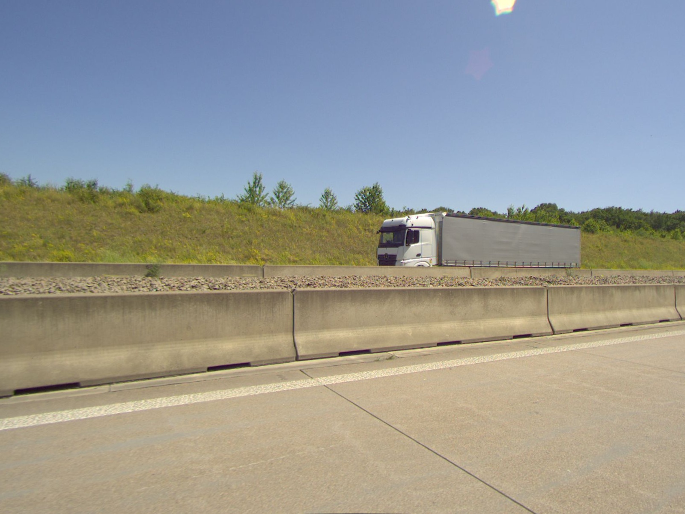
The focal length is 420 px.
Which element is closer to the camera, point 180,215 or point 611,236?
point 180,215

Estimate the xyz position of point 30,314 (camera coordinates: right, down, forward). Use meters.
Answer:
(-3.47, 0.61, 4.84)

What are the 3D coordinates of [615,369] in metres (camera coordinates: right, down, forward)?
(3.95, 1.56, 5.94)

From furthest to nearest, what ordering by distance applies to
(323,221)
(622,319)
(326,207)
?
(326,207), (323,221), (622,319)

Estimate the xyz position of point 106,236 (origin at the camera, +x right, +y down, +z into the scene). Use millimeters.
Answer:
(-14988, -1265, 27435)

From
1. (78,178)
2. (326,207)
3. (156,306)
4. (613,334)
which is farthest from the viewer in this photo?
(78,178)

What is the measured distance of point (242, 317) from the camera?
20.0 feet

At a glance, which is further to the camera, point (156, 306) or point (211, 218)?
point (211, 218)

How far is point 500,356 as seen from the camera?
6620 millimetres

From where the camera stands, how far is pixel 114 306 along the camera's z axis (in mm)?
5280

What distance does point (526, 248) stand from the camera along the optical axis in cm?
2738

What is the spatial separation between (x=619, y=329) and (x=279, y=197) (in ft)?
109

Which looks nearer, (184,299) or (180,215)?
(184,299)

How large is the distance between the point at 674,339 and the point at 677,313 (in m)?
4.78

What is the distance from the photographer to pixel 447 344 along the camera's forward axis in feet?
24.9

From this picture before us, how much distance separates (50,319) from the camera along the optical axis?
16.2ft

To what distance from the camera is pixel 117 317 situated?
5275 millimetres

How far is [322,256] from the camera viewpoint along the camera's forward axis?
32.9 m

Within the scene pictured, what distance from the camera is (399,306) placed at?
738 centimetres

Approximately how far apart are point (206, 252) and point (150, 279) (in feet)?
73.9

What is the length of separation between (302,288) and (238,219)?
28.3 metres

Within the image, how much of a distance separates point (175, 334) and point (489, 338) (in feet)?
19.0

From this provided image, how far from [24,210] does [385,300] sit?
2867 cm
